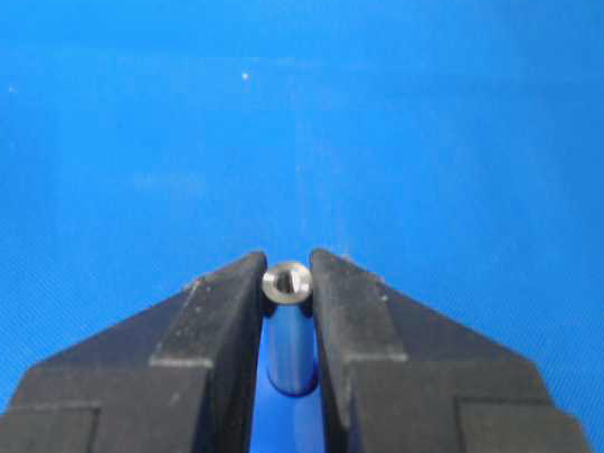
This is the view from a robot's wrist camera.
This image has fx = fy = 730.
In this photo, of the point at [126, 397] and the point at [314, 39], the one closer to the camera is the point at [126, 397].
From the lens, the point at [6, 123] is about 27.1 cm away.
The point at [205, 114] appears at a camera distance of 28.9 cm.
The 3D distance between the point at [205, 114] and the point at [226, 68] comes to 2.7 cm.
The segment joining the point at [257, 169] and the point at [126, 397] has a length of 20.5 cm.
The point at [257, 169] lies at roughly 27.8 cm from the camera.
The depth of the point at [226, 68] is 30.4 cm.
